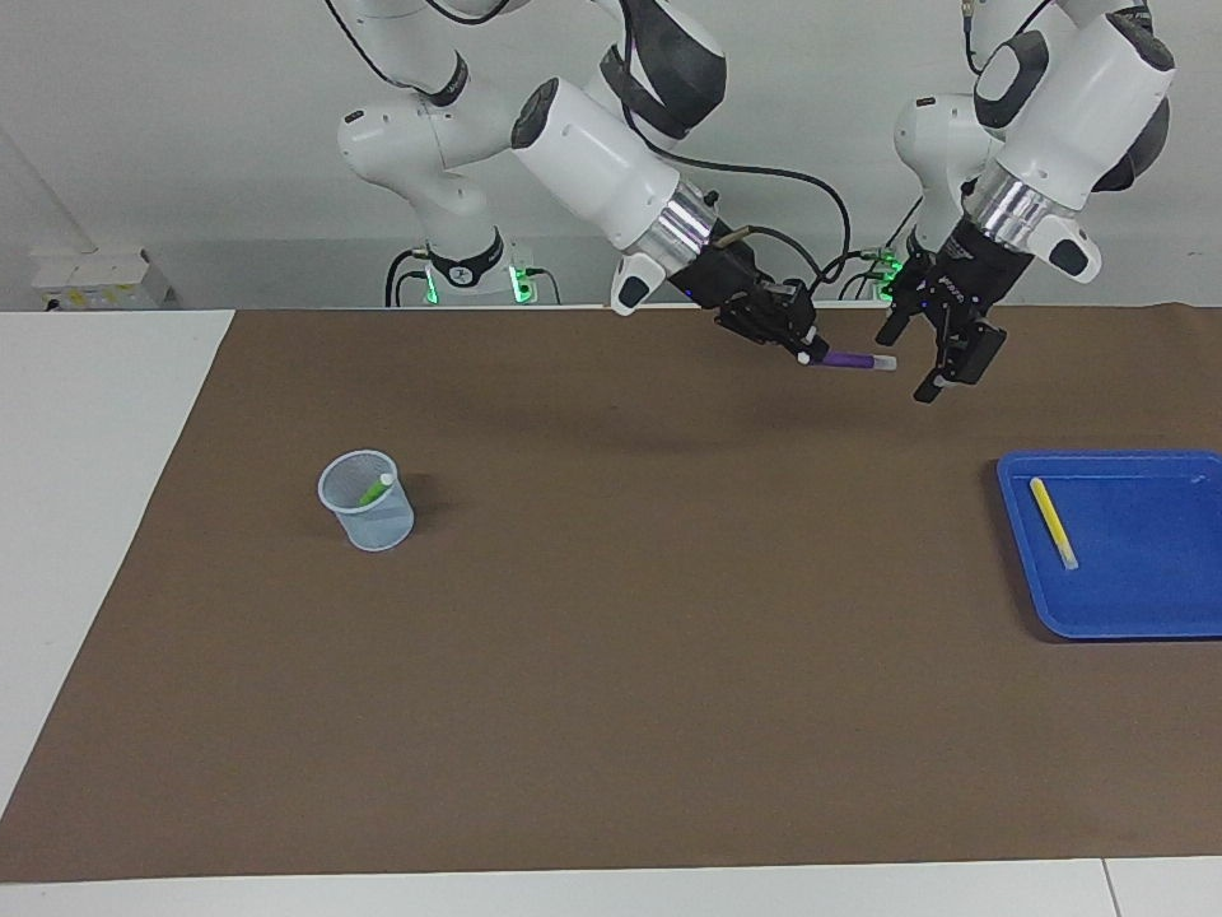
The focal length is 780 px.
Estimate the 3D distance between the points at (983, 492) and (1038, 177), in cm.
49.6
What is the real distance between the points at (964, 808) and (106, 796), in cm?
89.4
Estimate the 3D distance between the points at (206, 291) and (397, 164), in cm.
121.2
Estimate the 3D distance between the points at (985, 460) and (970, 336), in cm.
40.2
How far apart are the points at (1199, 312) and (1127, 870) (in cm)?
87.7
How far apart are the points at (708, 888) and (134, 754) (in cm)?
62.9
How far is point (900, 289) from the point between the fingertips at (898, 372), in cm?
8.4
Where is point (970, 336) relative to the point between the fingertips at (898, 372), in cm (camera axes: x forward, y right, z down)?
-10.0, 4.2, -2.1
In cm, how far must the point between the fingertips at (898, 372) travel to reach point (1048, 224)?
20.7
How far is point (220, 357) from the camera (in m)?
1.16
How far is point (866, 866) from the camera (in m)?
0.78
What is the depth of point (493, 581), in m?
0.96
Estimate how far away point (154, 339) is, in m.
1.18
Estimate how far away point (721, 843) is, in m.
0.79
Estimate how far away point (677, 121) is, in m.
0.70
